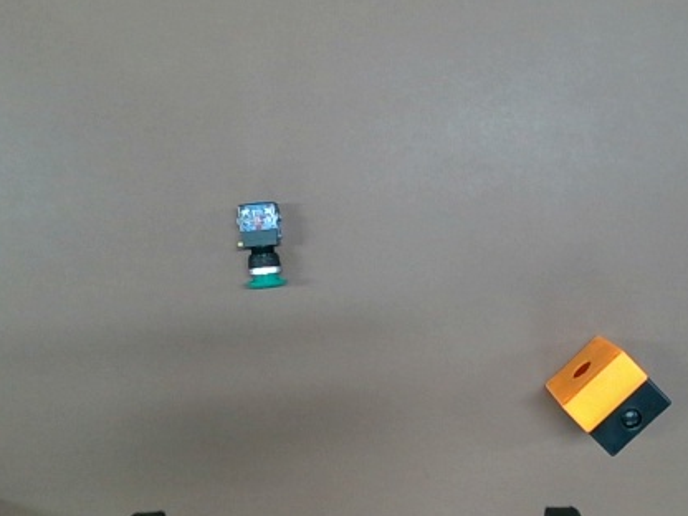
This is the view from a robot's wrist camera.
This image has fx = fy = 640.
Q1. what is distance of point (x=589, y=372) to the camera
A rough figure will do.
A1. Maybe 22 inches.

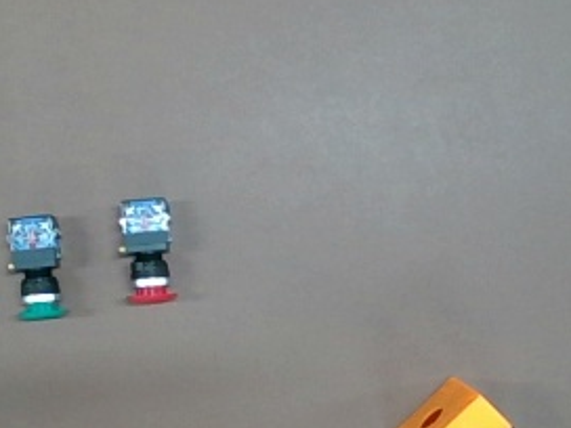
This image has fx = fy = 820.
Q2. what is distance of point (x=443, y=334) to the camera
A rough figure will do.
A2. Maybe 25 inches.

